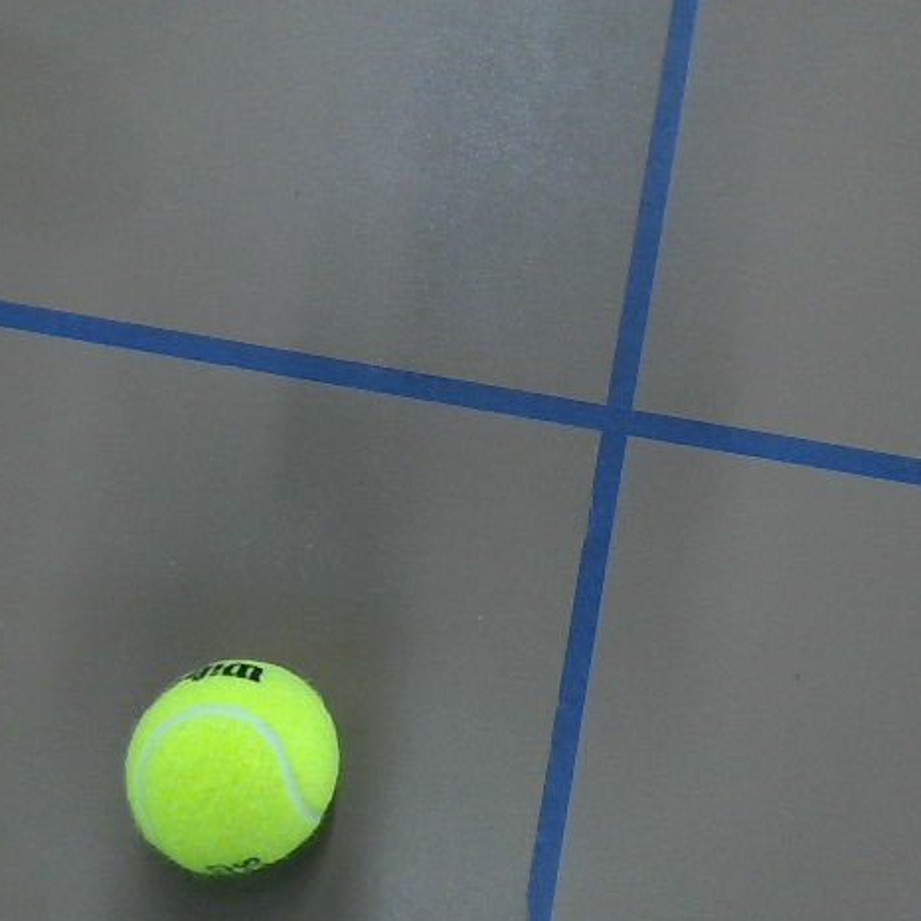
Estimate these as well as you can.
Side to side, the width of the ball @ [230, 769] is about 6.7 cm.
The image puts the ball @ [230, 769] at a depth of 28.1 cm.
